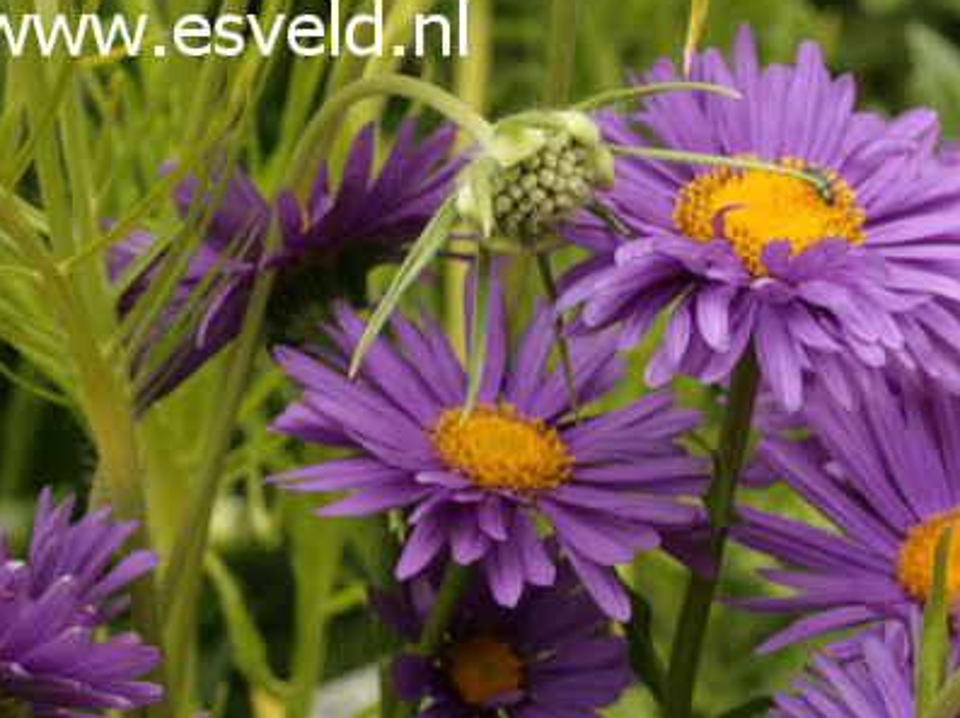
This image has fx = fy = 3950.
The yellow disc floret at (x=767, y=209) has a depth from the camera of 36.7cm.
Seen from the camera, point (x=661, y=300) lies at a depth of 36.5cm.
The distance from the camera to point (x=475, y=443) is 37.2cm.
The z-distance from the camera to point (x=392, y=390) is 37.5cm.
